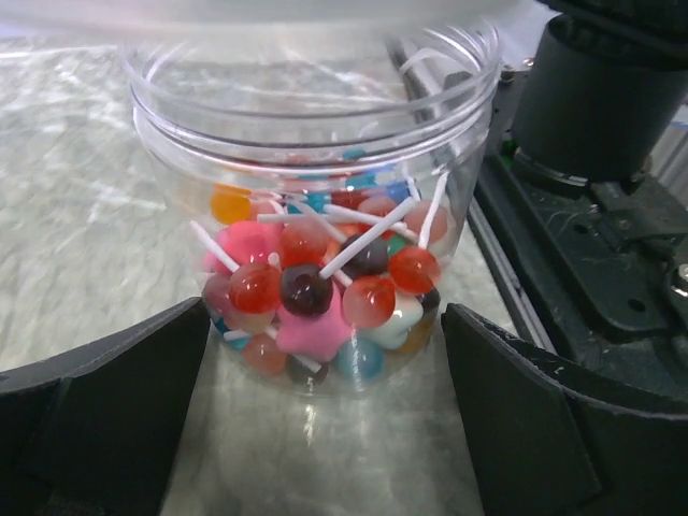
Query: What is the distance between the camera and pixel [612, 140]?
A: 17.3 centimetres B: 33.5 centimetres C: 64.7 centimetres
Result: A
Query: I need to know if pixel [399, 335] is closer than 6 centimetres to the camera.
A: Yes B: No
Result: B
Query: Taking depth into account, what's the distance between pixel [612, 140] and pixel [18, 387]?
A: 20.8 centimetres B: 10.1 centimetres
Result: A
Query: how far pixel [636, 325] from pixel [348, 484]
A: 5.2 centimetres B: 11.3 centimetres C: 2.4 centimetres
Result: B
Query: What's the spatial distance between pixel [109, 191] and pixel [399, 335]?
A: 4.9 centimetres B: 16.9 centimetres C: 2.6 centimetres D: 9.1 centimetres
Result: B
